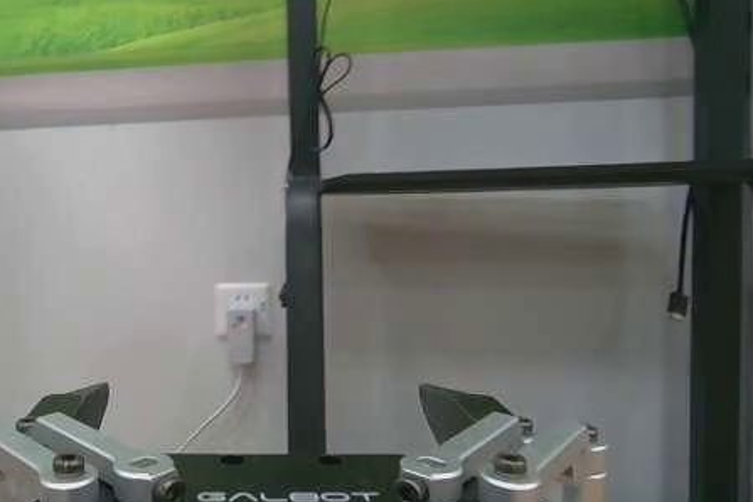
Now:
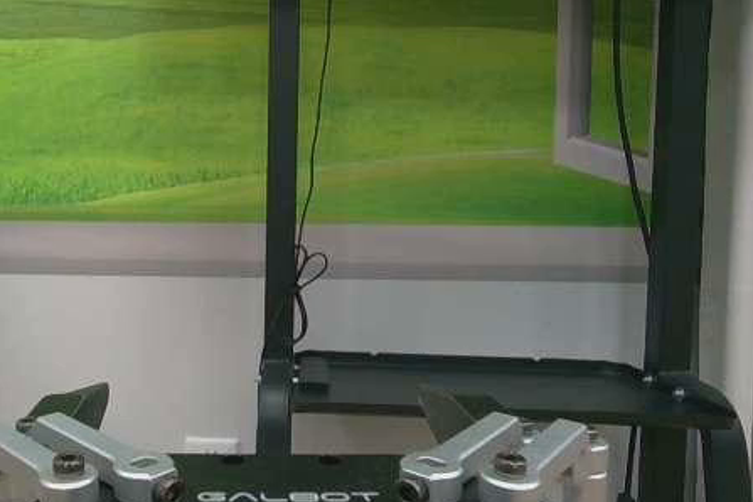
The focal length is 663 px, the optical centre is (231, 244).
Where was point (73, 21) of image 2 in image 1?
out of view
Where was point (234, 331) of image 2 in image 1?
[262, 172]
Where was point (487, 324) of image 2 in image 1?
[523, 149]
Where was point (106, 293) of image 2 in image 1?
[131, 142]
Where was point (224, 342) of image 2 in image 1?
[252, 184]
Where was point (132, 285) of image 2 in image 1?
[156, 132]
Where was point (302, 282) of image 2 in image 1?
[328, 117]
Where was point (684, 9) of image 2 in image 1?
out of view
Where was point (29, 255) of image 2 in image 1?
[52, 108]
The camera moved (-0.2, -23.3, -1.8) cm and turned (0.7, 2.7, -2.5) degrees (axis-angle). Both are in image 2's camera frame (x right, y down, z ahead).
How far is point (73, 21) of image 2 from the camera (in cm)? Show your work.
Same point in image 1: out of view, so can't triangulate
Estimated depth ≈ 102.5 cm
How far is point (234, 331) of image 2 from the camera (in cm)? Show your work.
Same point in image 1: (262, 172)
Lens distortion: small
Corrected for the turn = (262, 172) rotated by (-0.7, -2.7, 2.5) degrees = (234, 181)
Parallax in y = 181 - 331 = -150 px
Pixels from centre = 181 - 244 = -63 px
Depth = (focal length * move down - pixels from centre * move ahead) / parallax = (663 * (-23.3) - (-63) * (-1.8)) / (-150) = (-15447.9 - 113.4) / (-150) = -15561.3 / (-150) = 103.7 cm
